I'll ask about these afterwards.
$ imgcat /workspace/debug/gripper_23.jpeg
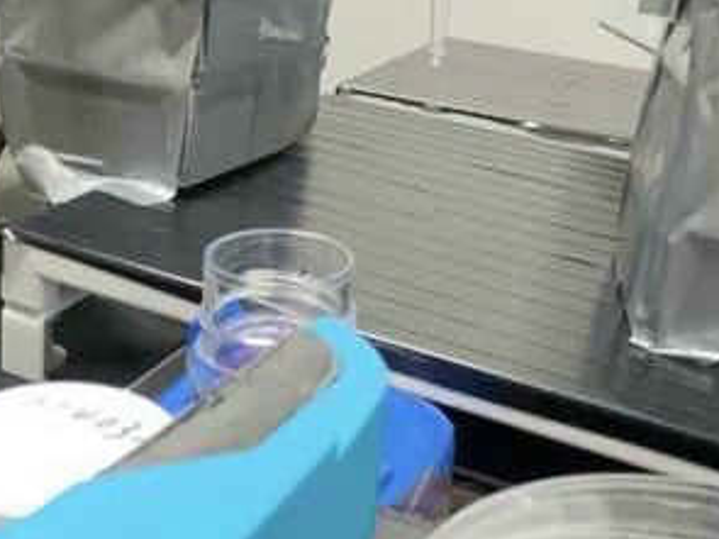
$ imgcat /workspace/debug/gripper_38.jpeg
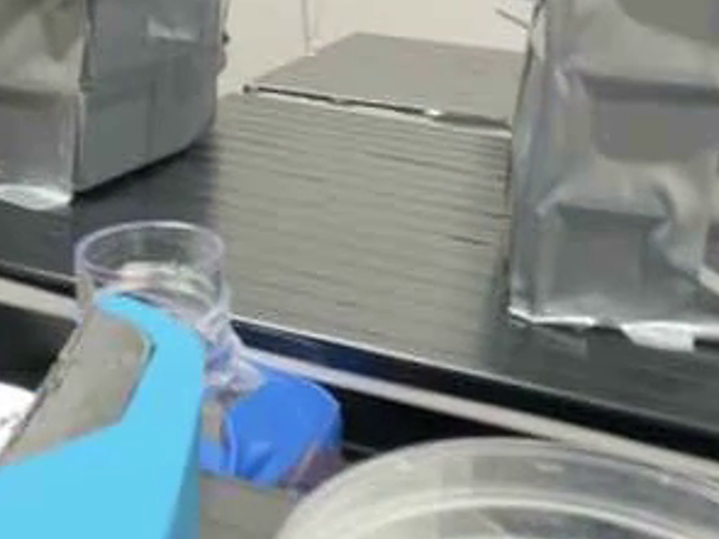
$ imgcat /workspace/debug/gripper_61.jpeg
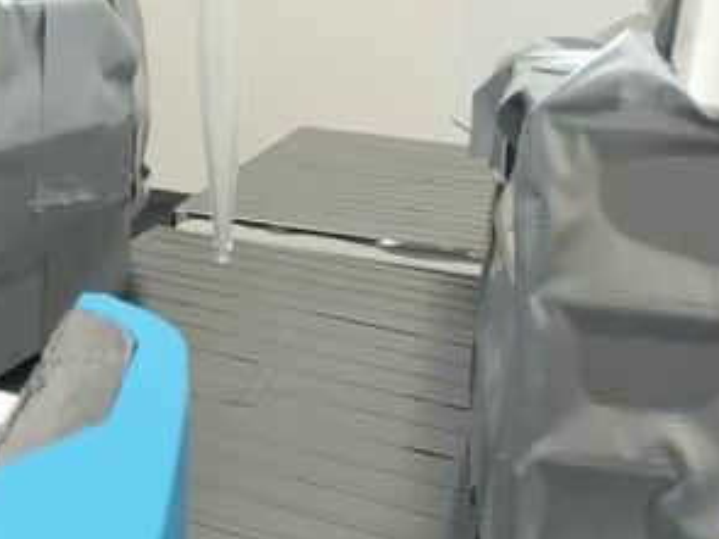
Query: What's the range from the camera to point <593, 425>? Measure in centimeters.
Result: Approx. 22.7 cm.
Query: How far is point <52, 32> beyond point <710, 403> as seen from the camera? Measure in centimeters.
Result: Approx. 8.5 cm.
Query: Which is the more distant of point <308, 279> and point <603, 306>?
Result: Point <308, 279>.
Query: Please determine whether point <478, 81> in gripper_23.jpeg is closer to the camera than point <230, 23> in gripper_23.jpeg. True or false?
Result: False.
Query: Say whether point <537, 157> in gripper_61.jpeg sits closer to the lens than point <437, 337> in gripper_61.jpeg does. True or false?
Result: True.
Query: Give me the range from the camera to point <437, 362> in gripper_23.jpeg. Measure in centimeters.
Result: Approx. 27.4 cm.
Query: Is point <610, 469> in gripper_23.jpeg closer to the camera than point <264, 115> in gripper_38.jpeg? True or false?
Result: True.
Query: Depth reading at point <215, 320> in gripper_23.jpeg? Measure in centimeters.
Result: Approx. 22.1 cm.
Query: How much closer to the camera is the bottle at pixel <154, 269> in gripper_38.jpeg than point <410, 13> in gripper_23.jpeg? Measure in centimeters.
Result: 94.2 cm.
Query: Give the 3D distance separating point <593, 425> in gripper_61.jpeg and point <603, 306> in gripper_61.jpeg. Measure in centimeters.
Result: Approx. 2.6 cm.
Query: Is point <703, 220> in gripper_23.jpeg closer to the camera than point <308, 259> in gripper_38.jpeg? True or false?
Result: True.
